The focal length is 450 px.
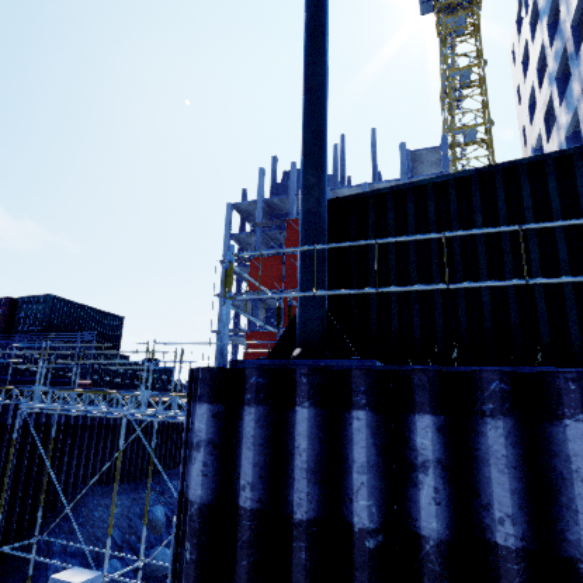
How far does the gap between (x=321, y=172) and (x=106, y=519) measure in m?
18.3

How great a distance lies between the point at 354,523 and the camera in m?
3.67

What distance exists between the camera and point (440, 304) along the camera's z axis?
552 centimetres

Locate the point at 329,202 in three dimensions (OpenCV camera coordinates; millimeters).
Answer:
(508, -1278, 6527)

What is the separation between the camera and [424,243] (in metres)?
5.82

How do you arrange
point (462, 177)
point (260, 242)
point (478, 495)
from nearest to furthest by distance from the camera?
point (478, 495), point (462, 177), point (260, 242)

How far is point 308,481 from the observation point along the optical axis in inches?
152

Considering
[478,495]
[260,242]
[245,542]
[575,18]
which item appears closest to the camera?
[478,495]

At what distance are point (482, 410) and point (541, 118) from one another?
115 feet

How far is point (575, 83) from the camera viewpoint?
80.7 feet

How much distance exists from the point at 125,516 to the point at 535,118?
36.4 meters

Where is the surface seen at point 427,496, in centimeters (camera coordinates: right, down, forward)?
(101, 155, 357)

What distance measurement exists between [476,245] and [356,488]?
3.22 metres

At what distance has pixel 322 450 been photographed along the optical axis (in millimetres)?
3987

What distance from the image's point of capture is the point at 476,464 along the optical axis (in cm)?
361

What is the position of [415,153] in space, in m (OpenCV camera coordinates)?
(14.94, -17.12, 57.25)

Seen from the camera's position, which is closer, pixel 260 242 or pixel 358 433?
pixel 358 433

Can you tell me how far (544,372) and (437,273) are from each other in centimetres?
217

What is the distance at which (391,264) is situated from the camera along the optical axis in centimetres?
590

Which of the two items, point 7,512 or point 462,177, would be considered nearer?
point 462,177

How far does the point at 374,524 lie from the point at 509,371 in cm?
160

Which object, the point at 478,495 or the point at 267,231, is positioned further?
the point at 267,231

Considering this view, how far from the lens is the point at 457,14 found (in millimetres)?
35557
